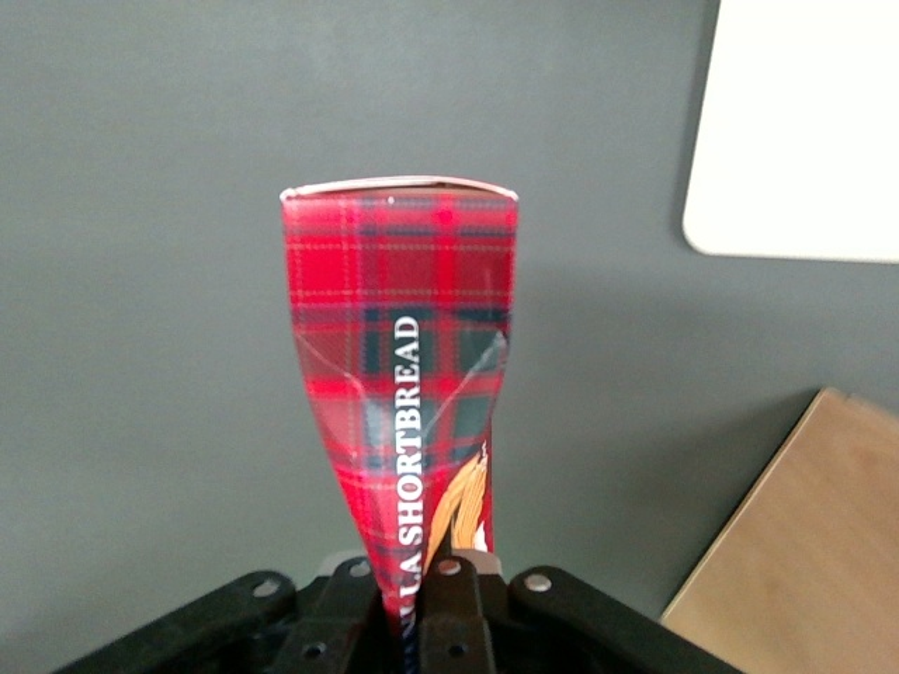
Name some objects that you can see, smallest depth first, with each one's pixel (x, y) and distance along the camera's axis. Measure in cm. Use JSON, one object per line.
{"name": "white rectangular board", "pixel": [797, 148], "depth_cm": 49.3}
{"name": "light wooden block", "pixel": [802, 577], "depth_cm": 49.6}

